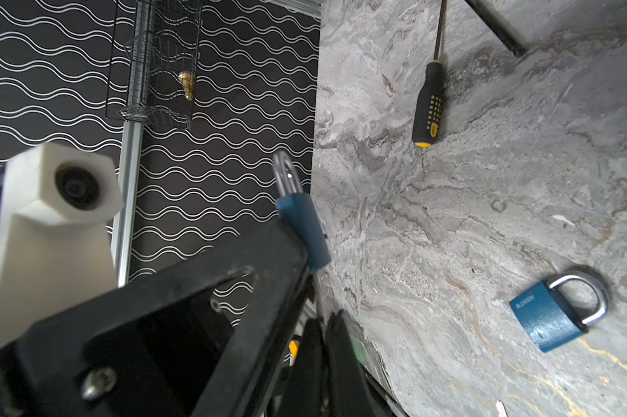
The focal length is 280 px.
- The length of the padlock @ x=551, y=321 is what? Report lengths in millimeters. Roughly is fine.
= 61
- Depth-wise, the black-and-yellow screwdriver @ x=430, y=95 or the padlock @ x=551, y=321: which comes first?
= padlock
